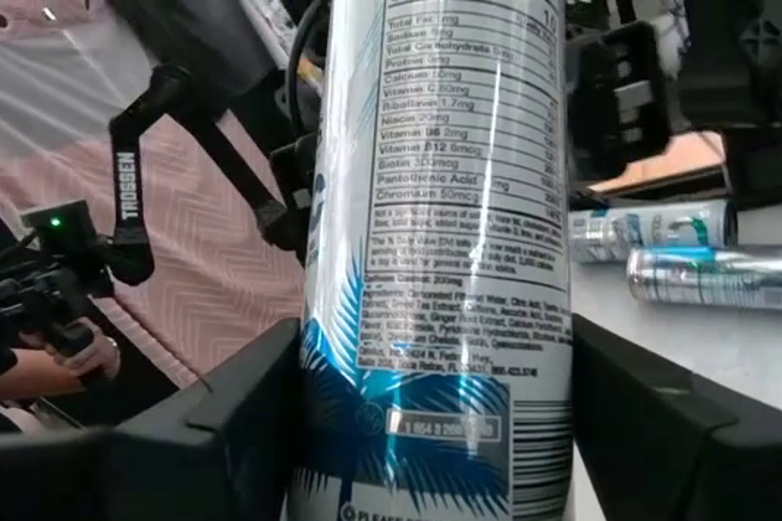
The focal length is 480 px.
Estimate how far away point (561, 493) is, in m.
0.080
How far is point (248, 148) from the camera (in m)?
2.413
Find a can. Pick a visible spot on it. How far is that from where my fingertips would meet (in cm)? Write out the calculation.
Where the fingertips would meet: pixel (425, 345), depth ≈ 10.9 cm
Can: pixel (436, 335), depth ≈ 7.6 cm
Ahead = object depth - fingertip depth = 7.6 - 10.9 = -3.3 cm
Right of the fingertips ≈ -0.1 cm
Down from the fingertips ≈ -0.7 cm
Straight-line distance = √(ahead² + right² + down²) = √((-3.3)² + (-0.1)² + (-0.7)²) = 3.4 cm
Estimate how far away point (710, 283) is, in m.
0.388
